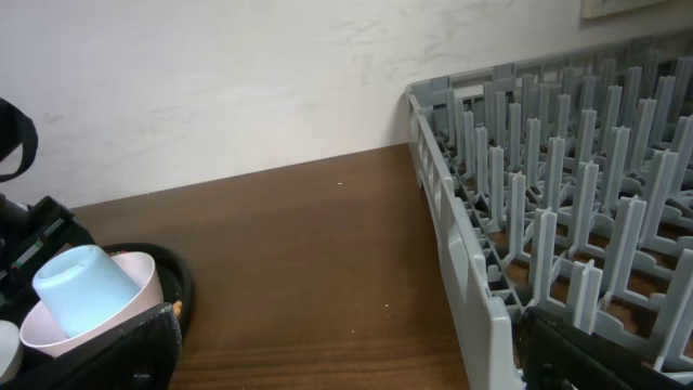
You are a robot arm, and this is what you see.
With respect to the cup, does a rightward slide of the gripper in the camera image move it away from it or toward it?
[A] away from it
[B] toward it
A
Is the cup closer to the right or left edge of the photo?
[A] right
[B] left
B
If you guide a person sharing the camera's view toward the bowl at 41,335 by clock directions, with 12 straight ahead, is it closer to 9 o'clock or 3 o'clock?
[A] 9 o'clock
[B] 3 o'clock
A
